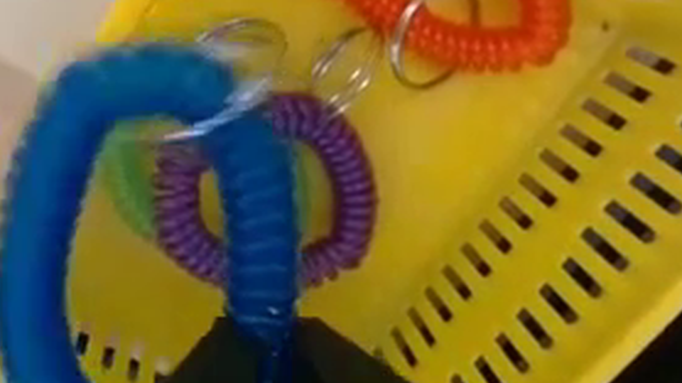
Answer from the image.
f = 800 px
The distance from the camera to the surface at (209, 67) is 0.09 m.
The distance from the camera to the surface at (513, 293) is 0.18 m.
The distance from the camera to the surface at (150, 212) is 0.17 m.
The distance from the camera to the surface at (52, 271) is 0.09 m.
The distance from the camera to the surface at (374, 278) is 0.20 m.
